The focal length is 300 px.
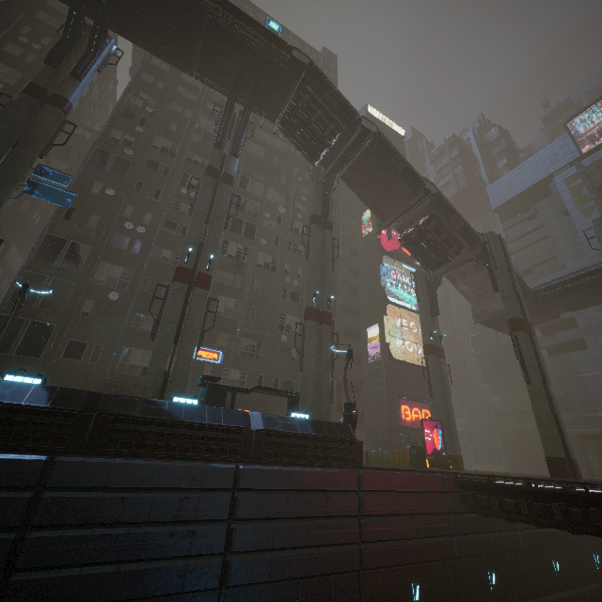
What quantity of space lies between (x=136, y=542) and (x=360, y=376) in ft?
88.0

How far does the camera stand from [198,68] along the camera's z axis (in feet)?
75.3

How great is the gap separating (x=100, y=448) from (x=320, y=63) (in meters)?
62.4

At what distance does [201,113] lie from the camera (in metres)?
33.6

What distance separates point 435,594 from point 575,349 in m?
36.2

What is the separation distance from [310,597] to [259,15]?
68.7 meters

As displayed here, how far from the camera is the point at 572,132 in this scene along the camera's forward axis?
4269 centimetres

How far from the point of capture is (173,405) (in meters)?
12.3

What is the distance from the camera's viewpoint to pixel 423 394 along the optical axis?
3325cm

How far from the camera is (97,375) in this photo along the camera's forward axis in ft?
65.1

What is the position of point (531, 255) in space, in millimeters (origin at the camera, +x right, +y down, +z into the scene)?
(33780, -6673, 44031)

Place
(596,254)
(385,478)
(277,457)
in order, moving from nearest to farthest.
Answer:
1. (277,457)
2. (385,478)
3. (596,254)

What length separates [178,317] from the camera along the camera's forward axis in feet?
55.9

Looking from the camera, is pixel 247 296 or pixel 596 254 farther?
pixel 596 254

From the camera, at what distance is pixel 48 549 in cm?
848

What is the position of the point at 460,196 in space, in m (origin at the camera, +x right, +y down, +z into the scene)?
(34.69, -22.82, 65.50)

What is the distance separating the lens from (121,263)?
2328 cm

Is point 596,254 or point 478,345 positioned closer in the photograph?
point 596,254

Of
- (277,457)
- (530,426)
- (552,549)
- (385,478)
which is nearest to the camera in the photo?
(277,457)

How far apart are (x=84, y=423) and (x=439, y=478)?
17167mm

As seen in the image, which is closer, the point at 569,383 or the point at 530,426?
the point at 569,383

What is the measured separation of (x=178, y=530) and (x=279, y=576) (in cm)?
423

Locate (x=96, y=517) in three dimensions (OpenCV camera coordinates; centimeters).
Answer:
(-626, 663, 921)
